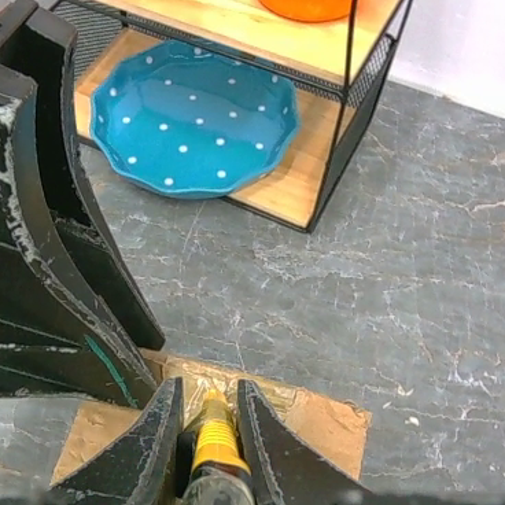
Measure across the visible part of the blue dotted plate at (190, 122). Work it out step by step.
True size ≈ 19.2 cm
Edges: (95, 91), (282, 156)
Size in the image = √((282 − 95)² + (156 − 91)²) = 198 px
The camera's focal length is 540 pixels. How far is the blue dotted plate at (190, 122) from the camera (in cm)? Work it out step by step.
Distance from the camera = focal length × true size / size in the image = 540 × 19.2 / 198 = 52.4 cm
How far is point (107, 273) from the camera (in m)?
0.192
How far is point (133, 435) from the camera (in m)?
0.102
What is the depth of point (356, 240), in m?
0.487
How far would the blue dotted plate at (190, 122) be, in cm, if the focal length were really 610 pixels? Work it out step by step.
Distance from the camera = focal length × true size / size in the image = 610 × 19.2 / 198 = 59.2 cm
